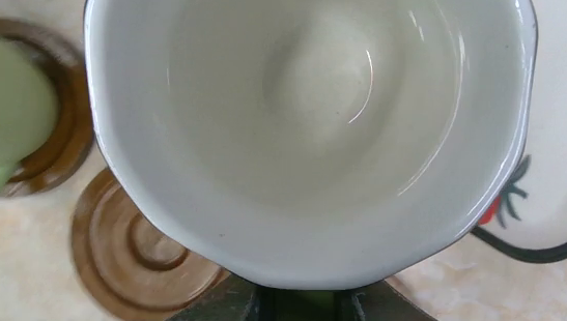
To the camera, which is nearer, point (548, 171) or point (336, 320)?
point (336, 320)

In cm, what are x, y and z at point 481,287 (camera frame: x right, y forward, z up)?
(12.7, 27.4, -8.1)

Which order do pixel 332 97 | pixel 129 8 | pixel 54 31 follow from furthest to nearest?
pixel 54 31, pixel 332 97, pixel 129 8

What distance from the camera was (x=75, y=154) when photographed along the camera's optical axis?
0.933 feet

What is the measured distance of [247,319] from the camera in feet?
0.263

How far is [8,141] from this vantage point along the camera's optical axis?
0.241 metres

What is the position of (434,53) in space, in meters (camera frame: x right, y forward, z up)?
(0.032, 0.092, 0.022)

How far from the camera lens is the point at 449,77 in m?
0.090

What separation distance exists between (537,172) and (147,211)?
260 millimetres

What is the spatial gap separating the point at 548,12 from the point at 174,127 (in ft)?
0.897

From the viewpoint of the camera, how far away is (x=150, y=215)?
8.8 centimetres

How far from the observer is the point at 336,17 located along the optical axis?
104mm

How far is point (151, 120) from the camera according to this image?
9.1 cm

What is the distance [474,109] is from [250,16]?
5.2 cm

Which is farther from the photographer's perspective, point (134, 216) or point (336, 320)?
point (134, 216)

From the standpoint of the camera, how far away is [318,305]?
9.8 cm

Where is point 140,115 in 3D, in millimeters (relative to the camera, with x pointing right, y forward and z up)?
(-28, 90, 9)

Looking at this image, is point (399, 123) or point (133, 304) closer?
point (399, 123)

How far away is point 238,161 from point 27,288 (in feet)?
0.853

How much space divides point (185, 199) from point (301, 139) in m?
0.032

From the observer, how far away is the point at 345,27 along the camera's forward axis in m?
0.104

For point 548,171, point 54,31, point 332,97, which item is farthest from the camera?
point 54,31

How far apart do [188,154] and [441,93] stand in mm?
54
